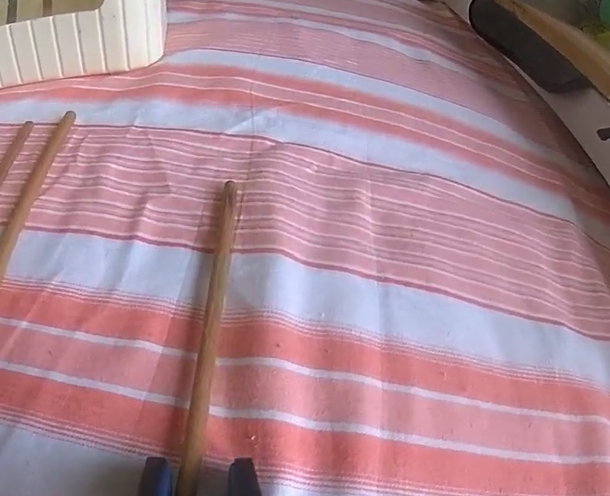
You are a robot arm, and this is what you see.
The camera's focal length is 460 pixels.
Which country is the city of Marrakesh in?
Marrakesh is in Morocco.

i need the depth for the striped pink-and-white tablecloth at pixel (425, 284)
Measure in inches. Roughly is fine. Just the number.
7

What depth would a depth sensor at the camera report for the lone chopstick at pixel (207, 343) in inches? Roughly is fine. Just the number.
6

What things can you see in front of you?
I can see a striped cloth, three slender wooden sticks, part of a cream-coloured plastic basket or tray, and a partly visible pale object with a dark patch at the upper right.

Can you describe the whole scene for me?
A cloth with pink, orange-red and white stripes covers nearly all of the surface. One thin wooden stick lies with its near end by my gripper tips, and two more lie together at the left. A cream plastic container sits in the upper left corner, and a pale object with a dark patch is partly in view at the upper right.

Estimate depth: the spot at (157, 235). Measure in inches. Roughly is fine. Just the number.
7

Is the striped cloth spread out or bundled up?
Spread out

